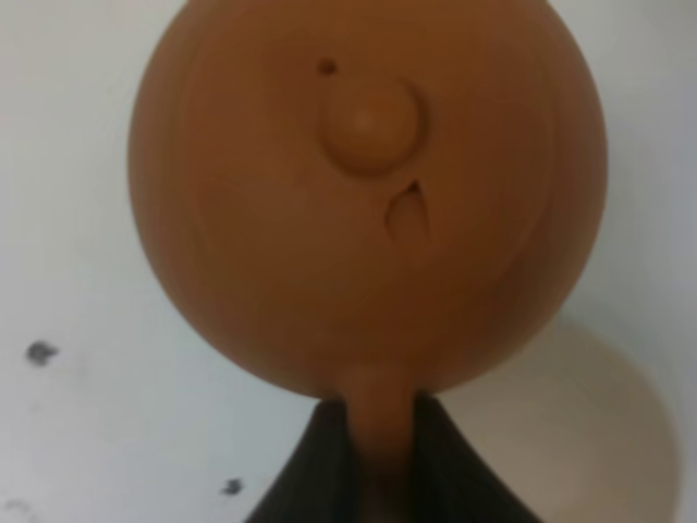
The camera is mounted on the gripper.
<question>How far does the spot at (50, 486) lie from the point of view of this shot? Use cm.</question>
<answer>It's 24.0 cm away.</answer>
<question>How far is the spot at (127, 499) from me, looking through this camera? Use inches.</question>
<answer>It's 9.6 in away.</answer>
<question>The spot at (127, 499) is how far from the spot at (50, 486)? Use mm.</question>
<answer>Looks like 28 mm.</answer>
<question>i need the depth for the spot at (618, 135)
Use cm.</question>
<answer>30.7 cm.</answer>
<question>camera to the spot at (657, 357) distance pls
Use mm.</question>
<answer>Roughly 287 mm from the viewpoint.</answer>
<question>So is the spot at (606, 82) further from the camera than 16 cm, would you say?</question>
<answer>yes</answer>
